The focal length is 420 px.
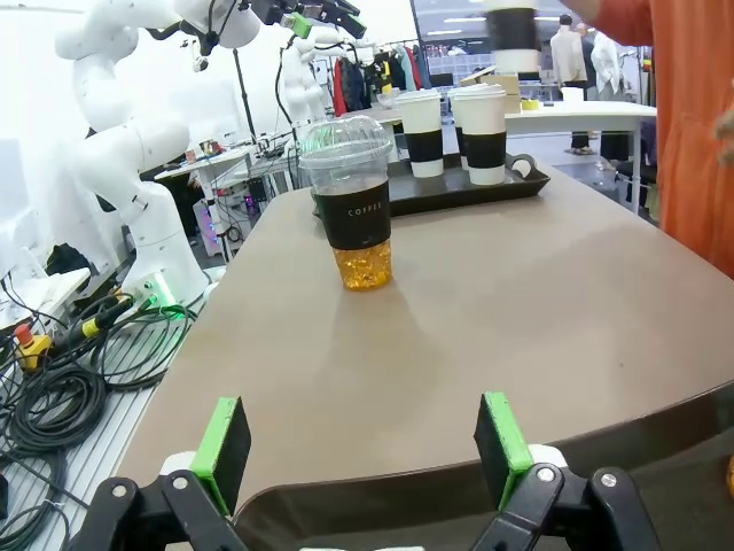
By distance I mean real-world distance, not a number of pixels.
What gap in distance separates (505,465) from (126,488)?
0.098 metres

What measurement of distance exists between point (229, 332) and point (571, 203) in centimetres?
51.2

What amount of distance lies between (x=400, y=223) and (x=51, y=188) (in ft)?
9.839

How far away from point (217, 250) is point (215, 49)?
145.4 centimetres

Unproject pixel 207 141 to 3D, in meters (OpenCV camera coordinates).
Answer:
(-0.937, -0.834, 2.201)

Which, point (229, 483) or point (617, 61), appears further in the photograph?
point (617, 61)

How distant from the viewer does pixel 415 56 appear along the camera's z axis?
4.068 m

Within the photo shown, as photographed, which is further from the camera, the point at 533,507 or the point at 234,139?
the point at 234,139

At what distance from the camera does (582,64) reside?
404.9 cm

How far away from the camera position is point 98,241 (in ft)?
9.316

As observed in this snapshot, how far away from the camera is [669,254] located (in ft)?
1.295

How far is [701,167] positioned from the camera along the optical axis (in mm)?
386

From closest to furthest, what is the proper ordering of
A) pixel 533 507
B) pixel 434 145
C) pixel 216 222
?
pixel 533 507 < pixel 434 145 < pixel 216 222

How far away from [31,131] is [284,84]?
1924mm

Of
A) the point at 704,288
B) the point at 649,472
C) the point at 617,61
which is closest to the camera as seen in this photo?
the point at 649,472

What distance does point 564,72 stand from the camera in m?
4.205

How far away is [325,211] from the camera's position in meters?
0.401

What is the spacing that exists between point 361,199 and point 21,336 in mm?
791

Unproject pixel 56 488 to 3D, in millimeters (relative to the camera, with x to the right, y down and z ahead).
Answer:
(-409, 267, 388)

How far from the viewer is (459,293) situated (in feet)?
1.336

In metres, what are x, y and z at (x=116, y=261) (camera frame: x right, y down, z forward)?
(-2.107, -0.202, 3.044)

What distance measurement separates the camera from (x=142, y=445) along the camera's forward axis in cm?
27.8

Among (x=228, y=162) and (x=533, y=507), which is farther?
(x=228, y=162)
